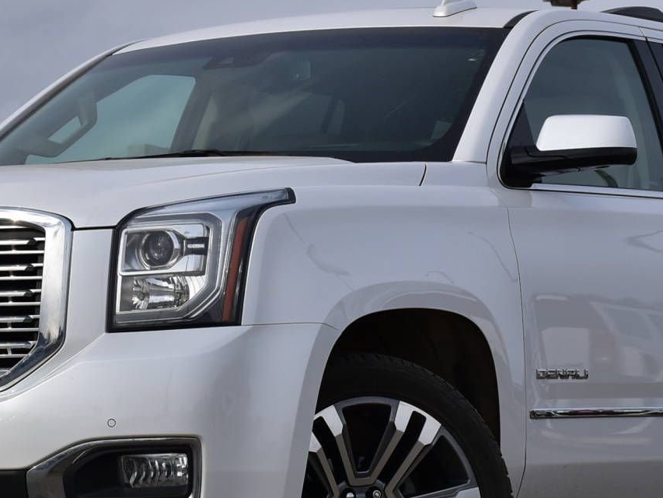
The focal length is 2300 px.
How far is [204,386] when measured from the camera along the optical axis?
5.60 m

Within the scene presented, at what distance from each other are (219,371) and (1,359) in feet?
1.95

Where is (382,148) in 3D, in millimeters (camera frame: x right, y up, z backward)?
(148, 290, -6646)

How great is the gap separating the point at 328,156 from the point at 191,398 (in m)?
1.21

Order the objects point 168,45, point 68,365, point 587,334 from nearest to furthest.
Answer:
point 68,365
point 587,334
point 168,45

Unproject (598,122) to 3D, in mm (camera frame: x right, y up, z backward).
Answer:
(759, 358, -6550)

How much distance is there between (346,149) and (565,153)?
63 centimetres

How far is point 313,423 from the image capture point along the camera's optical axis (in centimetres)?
588

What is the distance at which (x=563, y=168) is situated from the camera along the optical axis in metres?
6.65

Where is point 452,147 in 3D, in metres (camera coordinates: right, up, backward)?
(0.35, 0.29, -6.62)

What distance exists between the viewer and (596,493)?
6875mm

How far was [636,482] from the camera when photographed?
6.97 meters

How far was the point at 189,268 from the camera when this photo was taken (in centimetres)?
572

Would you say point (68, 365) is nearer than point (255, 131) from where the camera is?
Yes

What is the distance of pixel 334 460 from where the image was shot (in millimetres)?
5989

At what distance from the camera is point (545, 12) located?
7.29 metres

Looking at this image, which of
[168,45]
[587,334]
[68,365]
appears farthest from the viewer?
[168,45]

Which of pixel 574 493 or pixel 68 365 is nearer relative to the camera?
pixel 68 365

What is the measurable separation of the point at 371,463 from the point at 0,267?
111cm

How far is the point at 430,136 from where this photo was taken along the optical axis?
6.71 m

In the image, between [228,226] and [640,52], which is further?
[640,52]

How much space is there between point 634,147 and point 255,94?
130cm

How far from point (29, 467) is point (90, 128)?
6.81ft
